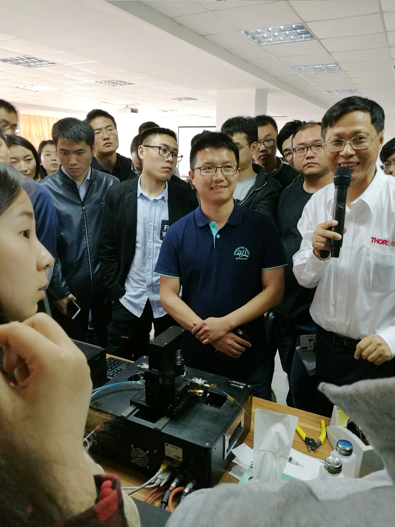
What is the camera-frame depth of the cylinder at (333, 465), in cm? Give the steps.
Edge pixels: (333, 456), (333, 474)
Real size across the view ≈ 4.3 cm
Apparent size = 474 - 456 = 18 px
Focal length ≈ 410 px
Depth = focal length × real size / apparent size = 410 × 4.3 / 18 = 97.9 cm
